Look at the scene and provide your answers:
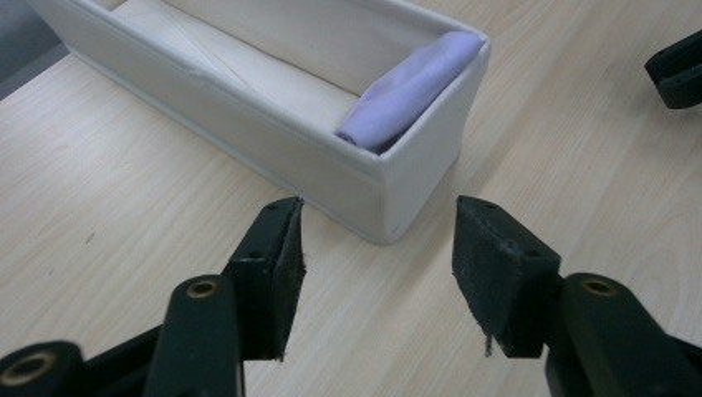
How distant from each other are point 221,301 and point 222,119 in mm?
199

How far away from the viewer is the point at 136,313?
0.785ft

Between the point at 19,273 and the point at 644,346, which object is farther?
the point at 19,273

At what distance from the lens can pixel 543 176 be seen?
10.27 inches

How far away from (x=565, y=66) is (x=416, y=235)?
0.676 ft

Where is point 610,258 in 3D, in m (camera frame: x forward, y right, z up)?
(0.229, 0.166, -0.039)

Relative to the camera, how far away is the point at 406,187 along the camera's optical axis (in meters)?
0.200

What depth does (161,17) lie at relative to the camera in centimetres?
36.8

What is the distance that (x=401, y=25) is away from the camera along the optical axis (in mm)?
216

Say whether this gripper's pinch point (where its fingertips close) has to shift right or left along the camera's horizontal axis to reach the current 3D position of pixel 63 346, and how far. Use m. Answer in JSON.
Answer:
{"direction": "left", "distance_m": 0.056}

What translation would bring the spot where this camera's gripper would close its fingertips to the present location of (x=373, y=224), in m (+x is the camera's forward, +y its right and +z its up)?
(0.110, 0.004, -0.008)

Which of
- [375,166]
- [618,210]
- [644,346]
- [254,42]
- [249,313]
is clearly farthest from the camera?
[254,42]

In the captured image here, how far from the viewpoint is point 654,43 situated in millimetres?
311

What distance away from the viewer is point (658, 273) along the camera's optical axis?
0.222 meters

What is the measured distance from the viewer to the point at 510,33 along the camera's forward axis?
33.1 cm

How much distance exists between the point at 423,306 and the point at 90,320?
0.221 meters

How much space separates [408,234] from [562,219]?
10.5 cm

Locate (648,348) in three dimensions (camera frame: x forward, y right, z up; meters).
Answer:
(0.052, 0.044, -0.022)

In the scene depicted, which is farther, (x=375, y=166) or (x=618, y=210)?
(x=618, y=210)

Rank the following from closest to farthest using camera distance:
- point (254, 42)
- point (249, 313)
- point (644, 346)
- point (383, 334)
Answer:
point (644, 346) < point (249, 313) < point (383, 334) < point (254, 42)

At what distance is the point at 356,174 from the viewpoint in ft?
0.587

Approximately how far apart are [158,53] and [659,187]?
0.345 metres

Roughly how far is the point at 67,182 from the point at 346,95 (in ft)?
0.794

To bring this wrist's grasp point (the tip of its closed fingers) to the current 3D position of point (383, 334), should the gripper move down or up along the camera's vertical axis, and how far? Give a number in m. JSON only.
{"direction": "down", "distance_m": 0.076}

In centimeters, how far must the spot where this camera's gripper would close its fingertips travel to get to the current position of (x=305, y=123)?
8.2

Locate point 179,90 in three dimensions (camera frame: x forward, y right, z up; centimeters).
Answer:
(24.6, -11.8, 7.5)

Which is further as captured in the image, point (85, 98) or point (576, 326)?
point (85, 98)
